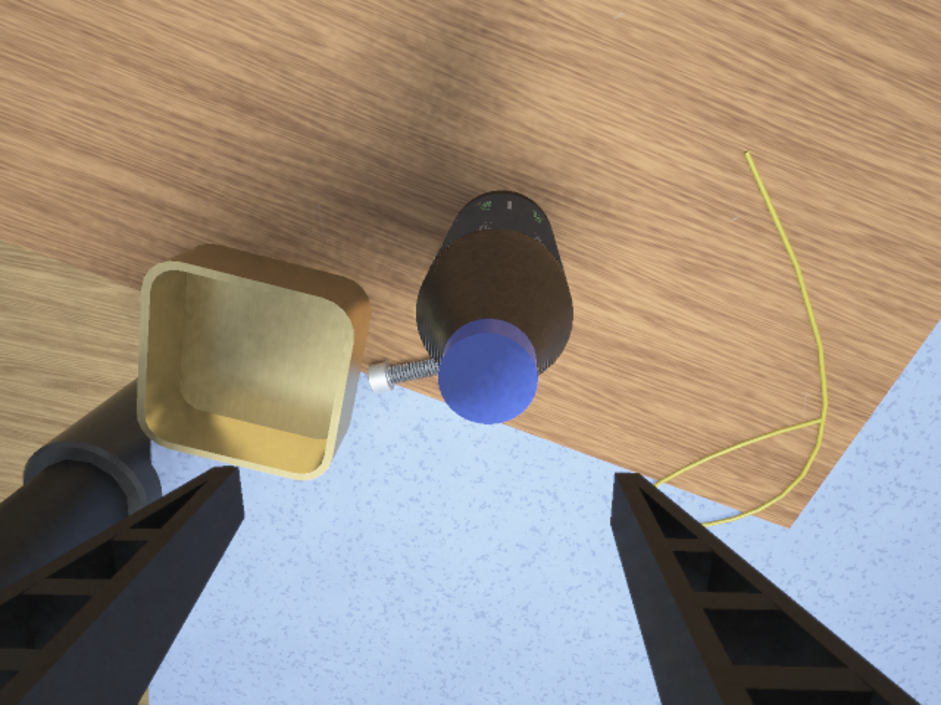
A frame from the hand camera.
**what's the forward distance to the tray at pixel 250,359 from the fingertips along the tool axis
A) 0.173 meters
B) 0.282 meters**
B

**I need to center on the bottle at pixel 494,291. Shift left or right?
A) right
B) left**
A

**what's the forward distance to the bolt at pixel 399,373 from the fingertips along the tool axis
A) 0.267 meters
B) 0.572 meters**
A

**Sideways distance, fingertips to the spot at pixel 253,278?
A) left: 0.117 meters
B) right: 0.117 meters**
A

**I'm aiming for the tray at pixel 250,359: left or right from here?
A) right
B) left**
B

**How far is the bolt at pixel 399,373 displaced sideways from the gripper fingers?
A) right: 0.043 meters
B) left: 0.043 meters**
B

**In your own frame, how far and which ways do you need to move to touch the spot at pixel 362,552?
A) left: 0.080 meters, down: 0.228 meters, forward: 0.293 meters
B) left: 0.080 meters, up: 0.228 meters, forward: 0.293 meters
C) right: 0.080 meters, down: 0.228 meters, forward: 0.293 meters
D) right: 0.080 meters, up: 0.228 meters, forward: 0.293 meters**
A

